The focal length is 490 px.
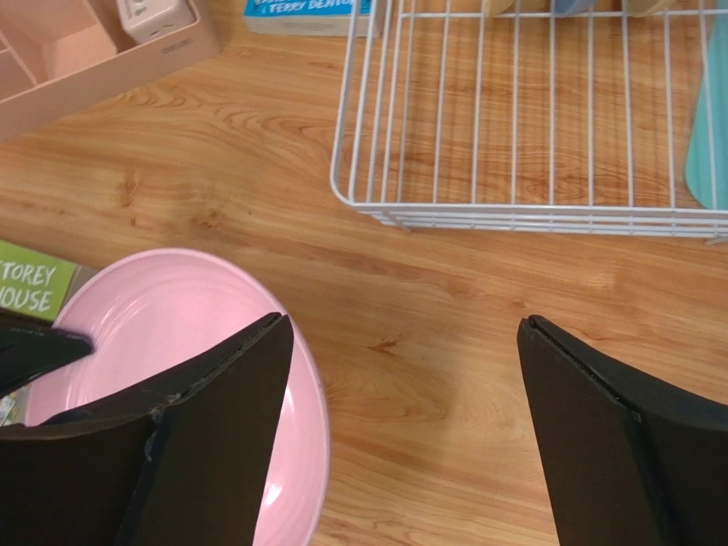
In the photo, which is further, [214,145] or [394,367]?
[214,145]

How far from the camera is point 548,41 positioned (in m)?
0.420

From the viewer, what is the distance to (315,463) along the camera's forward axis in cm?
23.1

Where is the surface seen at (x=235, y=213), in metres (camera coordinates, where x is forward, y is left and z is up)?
(0.444, 0.113, 0.053)

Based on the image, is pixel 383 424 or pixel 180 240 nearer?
pixel 383 424

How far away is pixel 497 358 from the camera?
1.214 ft

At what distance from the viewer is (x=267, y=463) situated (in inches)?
5.14

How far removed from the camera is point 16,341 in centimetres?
28.5

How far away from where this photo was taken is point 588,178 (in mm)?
386

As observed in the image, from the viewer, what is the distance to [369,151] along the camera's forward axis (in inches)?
16.96

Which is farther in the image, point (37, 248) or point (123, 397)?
point (37, 248)

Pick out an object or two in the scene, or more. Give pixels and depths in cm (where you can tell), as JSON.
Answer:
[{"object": "dish rack", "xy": [597, 216]}, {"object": "pink plate", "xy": [167, 318], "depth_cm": 29.2}]

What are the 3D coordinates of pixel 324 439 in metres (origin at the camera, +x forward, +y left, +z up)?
(0.229, 0.018, -0.077)

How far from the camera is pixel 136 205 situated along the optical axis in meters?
0.466

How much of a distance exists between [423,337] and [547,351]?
0.271 m

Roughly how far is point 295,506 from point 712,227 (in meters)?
0.310

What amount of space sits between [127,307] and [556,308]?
0.976 feet

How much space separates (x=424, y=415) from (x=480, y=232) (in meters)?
0.153
